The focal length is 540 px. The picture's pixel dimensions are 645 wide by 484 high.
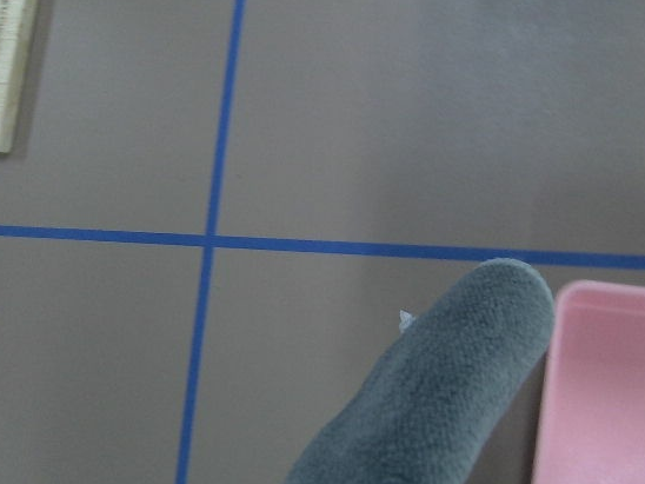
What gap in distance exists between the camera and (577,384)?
1.206ft

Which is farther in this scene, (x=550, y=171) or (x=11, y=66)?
(x=11, y=66)

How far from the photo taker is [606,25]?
392mm

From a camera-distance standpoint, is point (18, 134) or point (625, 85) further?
point (18, 134)

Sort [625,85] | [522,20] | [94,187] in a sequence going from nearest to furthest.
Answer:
[625,85], [522,20], [94,187]

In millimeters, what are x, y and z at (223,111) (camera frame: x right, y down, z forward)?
(-87, -114, 481)

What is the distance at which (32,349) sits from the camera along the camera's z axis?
513 millimetres

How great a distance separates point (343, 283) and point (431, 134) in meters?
0.135

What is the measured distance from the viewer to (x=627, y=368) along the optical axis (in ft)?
1.180

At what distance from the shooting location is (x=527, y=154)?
1.308 ft

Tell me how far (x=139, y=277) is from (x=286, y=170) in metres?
0.163

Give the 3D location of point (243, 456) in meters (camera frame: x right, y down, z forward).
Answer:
(-0.064, 0.172, 0.438)

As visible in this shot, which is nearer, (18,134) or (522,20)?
(522,20)

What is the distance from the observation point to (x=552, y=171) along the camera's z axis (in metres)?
0.392

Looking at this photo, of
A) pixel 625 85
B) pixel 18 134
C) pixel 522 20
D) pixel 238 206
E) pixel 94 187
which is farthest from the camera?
pixel 18 134

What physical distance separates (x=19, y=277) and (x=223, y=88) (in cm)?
26.5

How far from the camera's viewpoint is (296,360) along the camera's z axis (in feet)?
1.424

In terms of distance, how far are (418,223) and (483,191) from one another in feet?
0.176

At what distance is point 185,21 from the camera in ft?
1.655

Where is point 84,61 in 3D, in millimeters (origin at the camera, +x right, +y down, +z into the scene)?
(-229, -173, 534)

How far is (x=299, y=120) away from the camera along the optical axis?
18.01 inches

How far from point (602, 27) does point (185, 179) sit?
0.353m

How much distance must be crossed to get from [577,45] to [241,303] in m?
0.327
